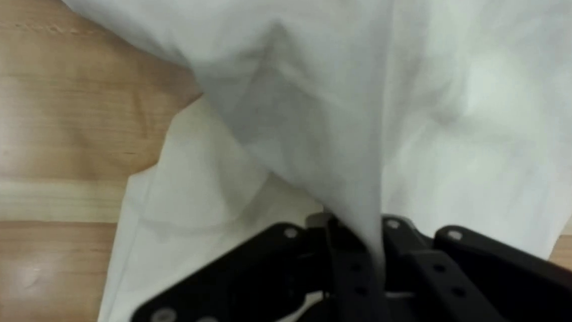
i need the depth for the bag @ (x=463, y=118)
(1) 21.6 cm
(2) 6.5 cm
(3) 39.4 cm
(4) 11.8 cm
1
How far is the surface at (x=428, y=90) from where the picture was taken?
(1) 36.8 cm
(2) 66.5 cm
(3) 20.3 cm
3
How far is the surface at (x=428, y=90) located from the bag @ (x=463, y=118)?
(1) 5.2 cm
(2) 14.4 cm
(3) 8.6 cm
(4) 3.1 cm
4
